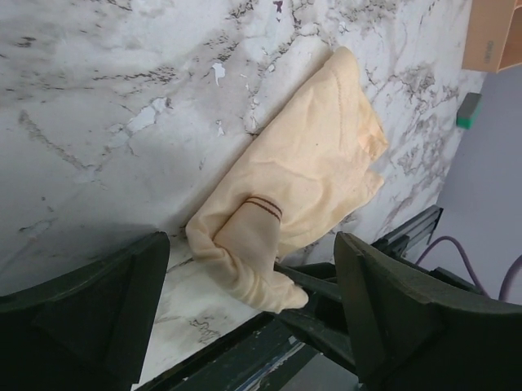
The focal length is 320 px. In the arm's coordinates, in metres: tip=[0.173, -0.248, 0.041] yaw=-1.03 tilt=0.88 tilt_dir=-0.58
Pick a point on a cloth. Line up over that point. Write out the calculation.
Cloth: pixel (302, 177)
Spot straight below the gripper: (211, 217)
Error right in the image ≈ 0.065 m
Error up in the image ≈ 0.003 m
Image right, in the arm's axes = (cos(yaw), sin(yaw)) = (cos(-1.03), sin(-1.03)) = (0.515, -0.857)
Image up, in the arm's axes = (-sin(yaw), cos(yaw)) = (0.857, 0.515)
Move = error right · image right + error up · image up = 0.065 · (0.515, -0.857) + 0.003 · (0.857, 0.515) = (0.036, -0.054) m
Target = tip + move = (0.173, -0.248) + (0.036, -0.054) = (0.209, -0.302) m
Length of the move = √(0.036² + (-0.054)²) = 0.065 m
Lined up before the move (within 0.02 m)? 0.065 ≥ 0.02, so no
